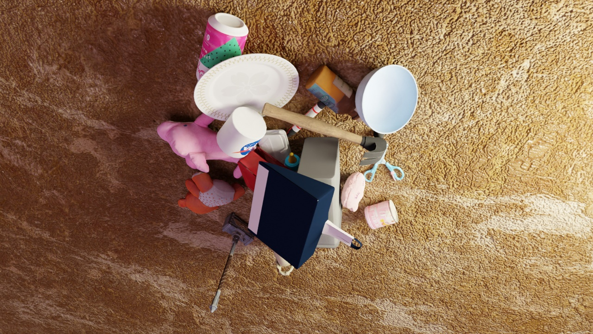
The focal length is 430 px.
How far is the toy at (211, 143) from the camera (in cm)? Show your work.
Edges: (163, 140), (263, 120)
True span ~ 26.3 cm
Span in the image = sqrt((263 - 163)**2 + (140 - 120)**2) = 102 px
Depth = focal length * true span / span in the image = 430 * 26.3 / 102 = 110.9 cm
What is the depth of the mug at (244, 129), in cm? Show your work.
Edges: (258, 112), (224, 153)
True span ~ 12.9 cm
Span in the image = sqrt((258 - 224)**2 + (153 - 112)**2) = 53 px
Depth = focal length * true span / span in the image = 430 * 12.9 / 53 = 104.7 cm
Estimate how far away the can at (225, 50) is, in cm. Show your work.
Edges: (215, 14), (198, 80)
True span ~ 15.4 cm
Span in the image = sqrt((215 - 198)**2 + (80 - 14)**2) = 68 px
Depth = focal length * true span / span in the image = 430 * 15.4 / 68 = 97.4 cm
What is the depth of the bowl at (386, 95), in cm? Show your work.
Edges: (387, 65), (387, 133)
True span ~ 15.5 cm
Span in the image = 133 - 65 = 68 px
Depth = focal length * true span / span in the image = 430 * 15.5 / 68 = 98.0 cm
